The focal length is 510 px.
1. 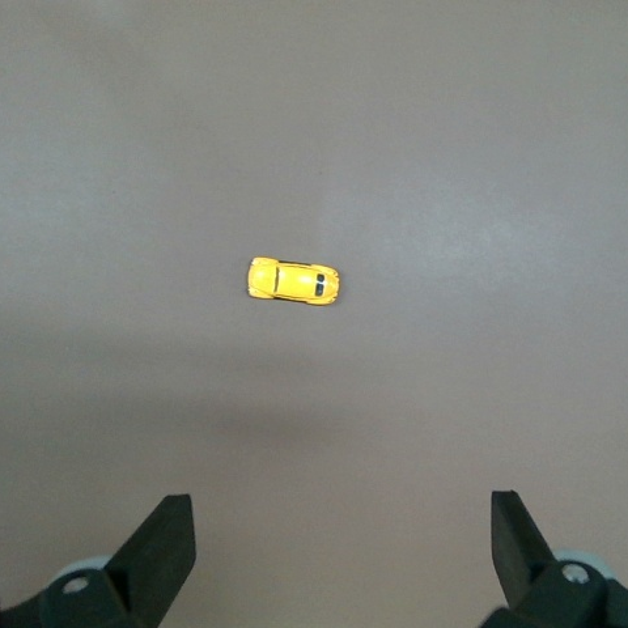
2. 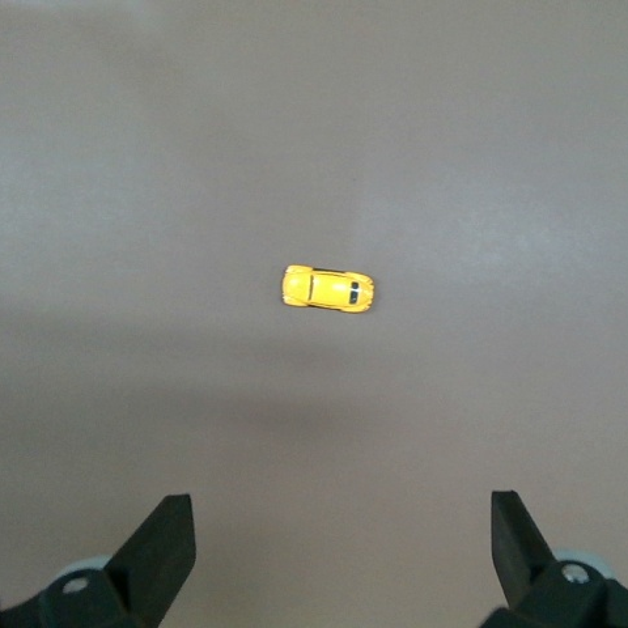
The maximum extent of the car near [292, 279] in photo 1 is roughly 10.5 centimeters.
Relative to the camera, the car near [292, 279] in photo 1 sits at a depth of 57.0 centimeters.
